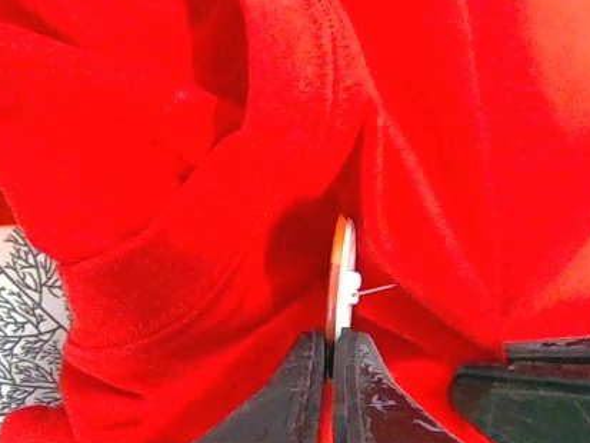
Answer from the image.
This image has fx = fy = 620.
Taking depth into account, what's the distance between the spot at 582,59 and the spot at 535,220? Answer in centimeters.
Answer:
6.6 centimeters.
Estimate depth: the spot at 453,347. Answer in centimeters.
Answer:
14.3 centimeters.
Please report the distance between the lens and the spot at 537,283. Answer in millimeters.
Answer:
222 millimeters.
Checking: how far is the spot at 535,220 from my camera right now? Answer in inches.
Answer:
8.9 inches.
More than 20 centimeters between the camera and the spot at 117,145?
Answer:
No.
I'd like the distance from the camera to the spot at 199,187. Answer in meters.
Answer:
0.143 meters.
